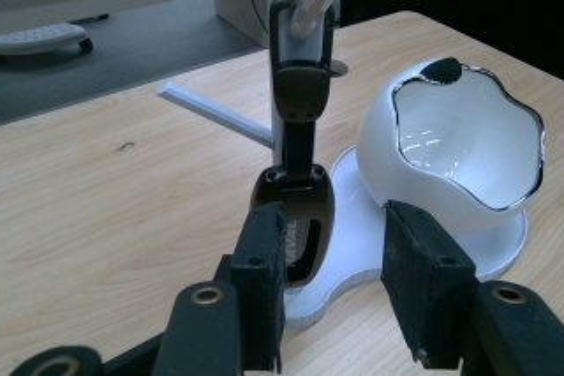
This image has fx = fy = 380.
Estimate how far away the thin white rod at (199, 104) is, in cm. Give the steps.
Real size ≈ 5.1 cm
Endpoints: (159, 85), (272, 139)
Size in pixels = sqrt((272 - 159)^2 + (139 - 85)^2) = 125 px
Distance = focal length * real size / size in pixels = 380 * 5.1 / 125 = 15.5 cm
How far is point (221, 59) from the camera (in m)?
1.734
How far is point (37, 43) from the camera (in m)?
1.568
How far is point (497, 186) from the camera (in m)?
0.299
